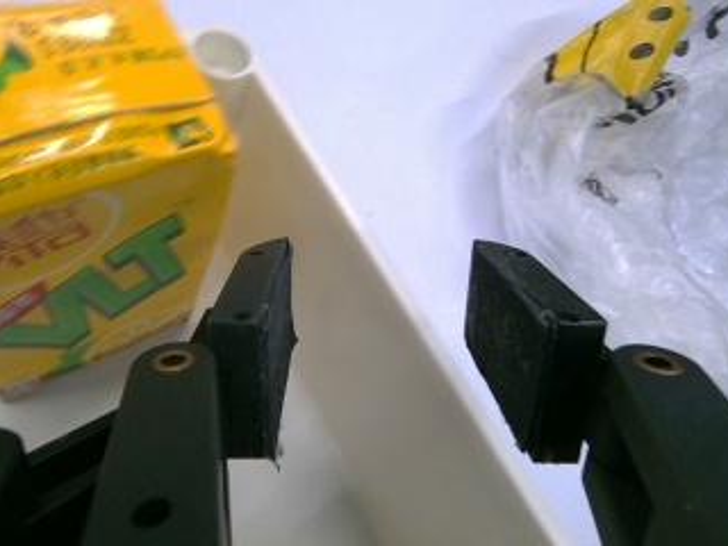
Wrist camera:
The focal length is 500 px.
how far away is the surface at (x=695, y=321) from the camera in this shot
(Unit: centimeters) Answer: Approximately 21.4 cm.
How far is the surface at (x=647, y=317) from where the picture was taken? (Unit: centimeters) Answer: Close to 21.5 cm.
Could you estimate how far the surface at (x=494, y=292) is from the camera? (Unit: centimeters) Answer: The camera is 9.6 cm from the surface at (x=494, y=292).
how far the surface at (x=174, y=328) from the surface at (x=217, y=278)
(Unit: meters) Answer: Estimated: 0.027 m.
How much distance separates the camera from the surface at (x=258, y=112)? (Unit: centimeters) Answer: It's 14.0 cm away.
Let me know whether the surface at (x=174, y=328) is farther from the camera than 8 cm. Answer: Yep
